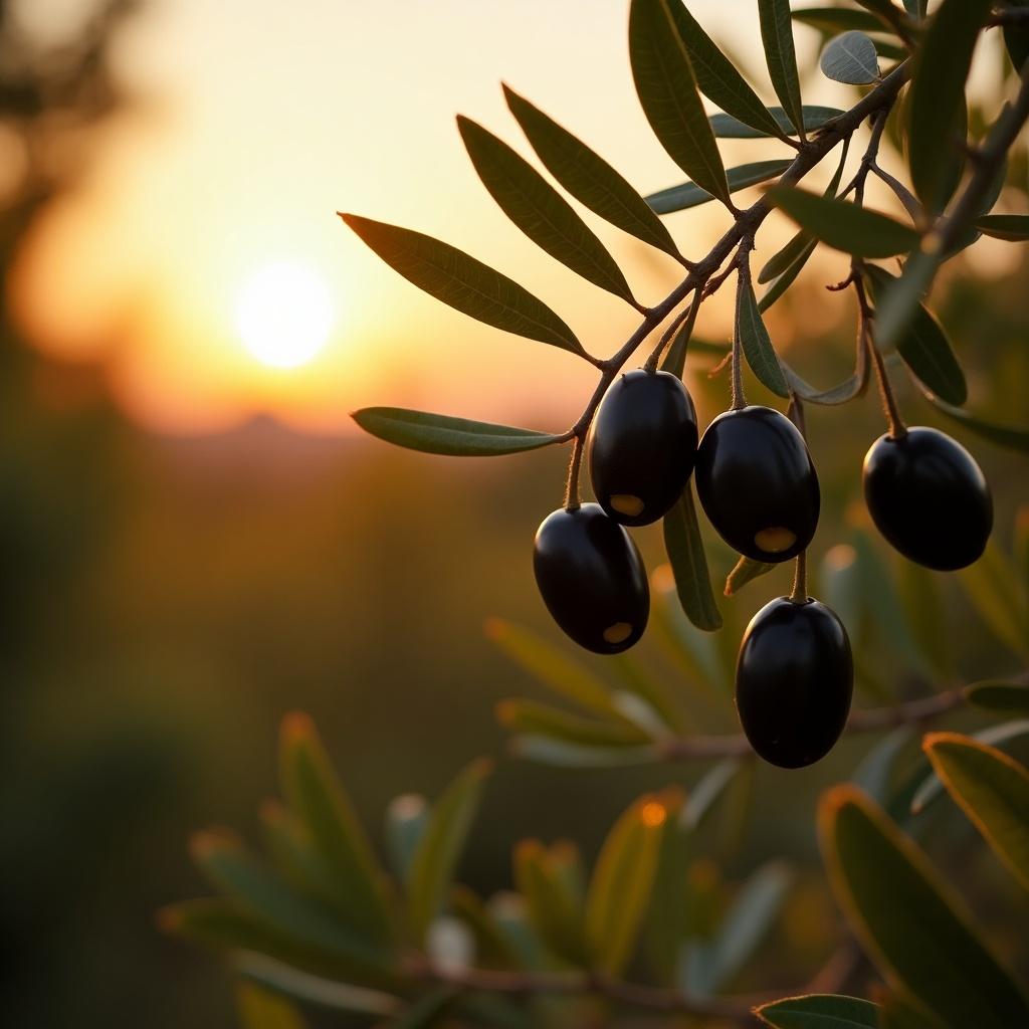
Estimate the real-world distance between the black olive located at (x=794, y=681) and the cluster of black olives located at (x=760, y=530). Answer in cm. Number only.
2.4
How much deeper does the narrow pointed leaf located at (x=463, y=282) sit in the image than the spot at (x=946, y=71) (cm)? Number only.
5.1
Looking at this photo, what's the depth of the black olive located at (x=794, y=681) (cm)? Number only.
23.7
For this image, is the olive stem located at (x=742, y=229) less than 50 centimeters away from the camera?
yes
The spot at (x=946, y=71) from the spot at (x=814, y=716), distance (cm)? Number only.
8.8
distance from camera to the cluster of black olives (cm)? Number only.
22.7
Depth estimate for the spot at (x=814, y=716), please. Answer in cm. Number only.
23.7
